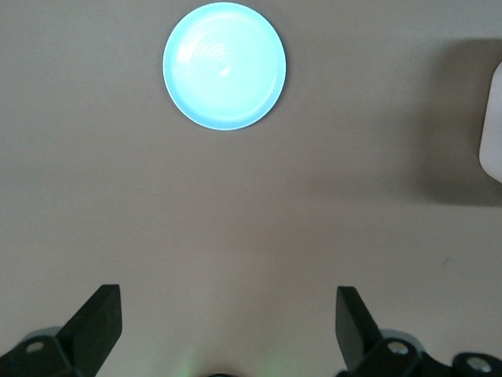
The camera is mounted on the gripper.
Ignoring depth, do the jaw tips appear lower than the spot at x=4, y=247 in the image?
Yes.
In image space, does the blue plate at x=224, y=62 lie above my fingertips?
Yes.
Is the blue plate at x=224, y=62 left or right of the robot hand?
The blue plate at x=224, y=62? left.
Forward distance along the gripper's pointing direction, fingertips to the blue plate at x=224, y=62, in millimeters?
406 mm along the approach axis.
